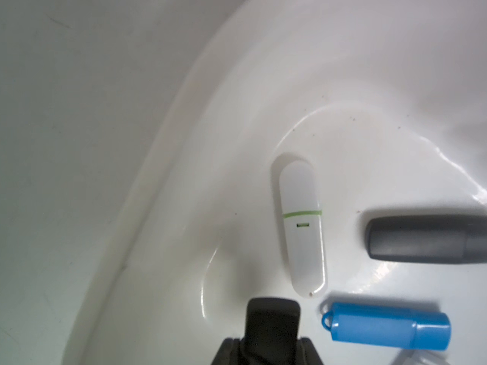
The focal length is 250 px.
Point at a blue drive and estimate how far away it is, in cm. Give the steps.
Position in the image: (365, 324)
Edges: (384, 345), (388, 307)
Size in the image = sqrt((388 - 384)^2 + (345 - 307)^2) = 38 px
Real size ≈ 1.7 cm
Distance = focal length * real size / size in the image = 250 * 1.7 / 38 = 11.2 cm
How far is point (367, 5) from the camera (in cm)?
9.1
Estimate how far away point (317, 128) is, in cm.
10.5
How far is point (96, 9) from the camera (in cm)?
10.8
